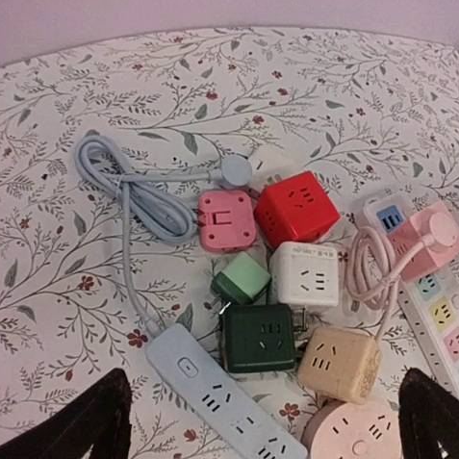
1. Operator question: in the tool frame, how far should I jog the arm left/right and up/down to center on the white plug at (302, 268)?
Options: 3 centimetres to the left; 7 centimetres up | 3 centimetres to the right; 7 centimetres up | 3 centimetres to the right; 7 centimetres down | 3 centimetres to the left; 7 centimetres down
3 centimetres to the right; 7 centimetres down
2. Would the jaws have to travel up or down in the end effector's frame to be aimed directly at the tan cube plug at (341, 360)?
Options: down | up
down
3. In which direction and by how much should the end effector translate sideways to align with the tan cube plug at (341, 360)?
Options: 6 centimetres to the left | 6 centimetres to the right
6 centimetres to the right
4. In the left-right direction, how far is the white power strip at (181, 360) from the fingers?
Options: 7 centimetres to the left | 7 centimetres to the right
7 centimetres to the left
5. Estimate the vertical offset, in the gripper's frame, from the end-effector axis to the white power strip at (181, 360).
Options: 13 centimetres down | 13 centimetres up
13 centimetres down
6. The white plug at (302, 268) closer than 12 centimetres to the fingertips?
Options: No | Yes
No
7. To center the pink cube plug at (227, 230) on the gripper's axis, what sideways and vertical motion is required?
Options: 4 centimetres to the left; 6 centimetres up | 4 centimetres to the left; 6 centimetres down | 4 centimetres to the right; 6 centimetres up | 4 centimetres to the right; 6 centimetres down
4 centimetres to the left; 6 centimetres down
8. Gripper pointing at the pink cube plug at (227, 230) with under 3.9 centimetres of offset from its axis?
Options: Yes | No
No
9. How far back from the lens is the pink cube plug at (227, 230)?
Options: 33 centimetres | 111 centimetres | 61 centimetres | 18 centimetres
33 centimetres
